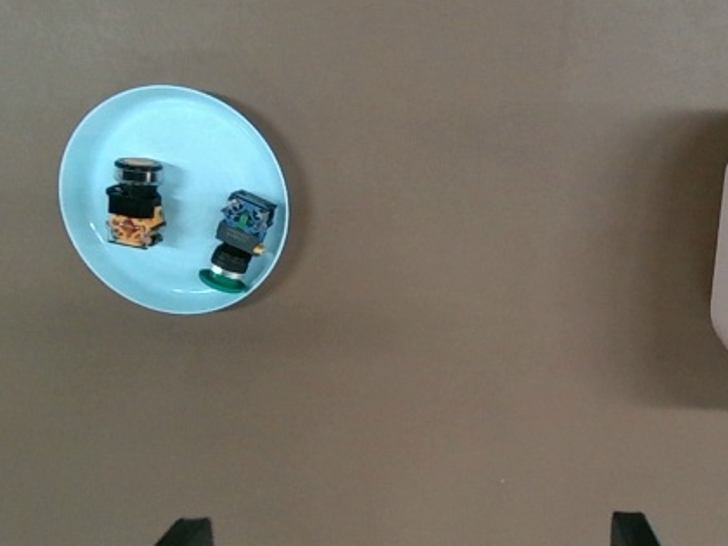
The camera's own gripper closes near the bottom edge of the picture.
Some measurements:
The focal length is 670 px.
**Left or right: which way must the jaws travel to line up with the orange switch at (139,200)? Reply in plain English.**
To grasp the orange switch at (139,200), the jaws have to slide left.

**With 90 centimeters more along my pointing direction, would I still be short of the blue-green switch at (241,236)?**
no

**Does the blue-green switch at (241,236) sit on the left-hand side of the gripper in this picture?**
yes

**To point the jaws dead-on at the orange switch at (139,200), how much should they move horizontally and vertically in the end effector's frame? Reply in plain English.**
The alignment correction needed for the orange switch at (139,200) in the gripper's own frame is 24.1 centimeters left and 9.0 centimeters up.

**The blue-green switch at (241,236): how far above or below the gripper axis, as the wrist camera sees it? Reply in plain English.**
The gripper's vertical error to the blue-green switch at (241,236), expressed in its own frame, is 6.1 centimeters up.

